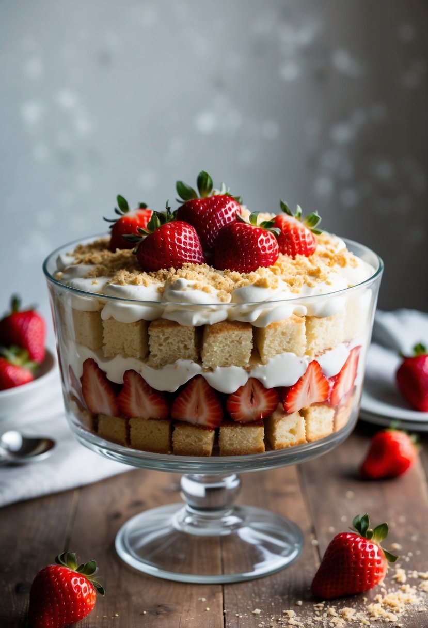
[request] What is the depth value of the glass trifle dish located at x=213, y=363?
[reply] 62 cm.
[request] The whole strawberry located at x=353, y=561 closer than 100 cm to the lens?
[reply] Yes.
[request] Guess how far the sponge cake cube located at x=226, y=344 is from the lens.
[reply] 62 cm.
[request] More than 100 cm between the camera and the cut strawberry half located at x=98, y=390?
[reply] No.
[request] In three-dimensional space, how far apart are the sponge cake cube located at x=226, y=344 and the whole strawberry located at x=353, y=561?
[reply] 15 cm.
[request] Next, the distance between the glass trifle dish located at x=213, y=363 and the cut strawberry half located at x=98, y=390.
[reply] 7 cm.
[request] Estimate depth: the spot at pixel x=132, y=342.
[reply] 63 cm.
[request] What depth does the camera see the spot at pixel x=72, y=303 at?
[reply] 65 cm.
